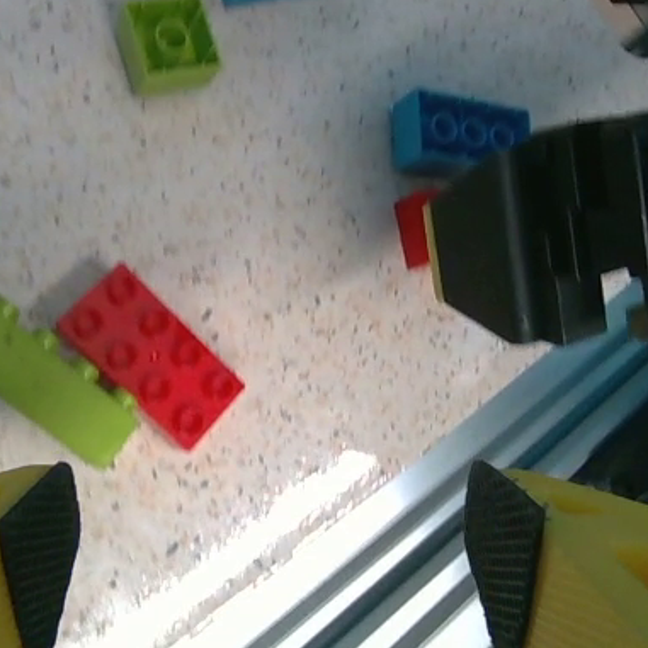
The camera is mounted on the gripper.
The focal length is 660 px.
After a horizontal flip (left swapped with right), which half of the image would the flat red brick at x=148, y=352 be in, left or right?
1. right
2. left
Answer: 1. right
Which direction, left or right, would a camera pan that heads away from the flat red brick at x=148, y=352?
1. left
2. right
Answer: 2. right
If a reach ended at the small green square brick at x=170, y=41 instead of the flat green brick at x=38, y=381, which way must the arm go to fix it, left or right?
1. left
2. right
Answer: 1. left
Pushing the small green square brick at x=170, y=41 rightward: does that bring it nearer the image centre?
1. no
2. yes
Answer: 2. yes
Reading the photo right to left like a line of Arabic text, do you come to the flat green brick at x=38, y=381 after or before the photo's centre?
1. before
2. after
Answer: 2. after
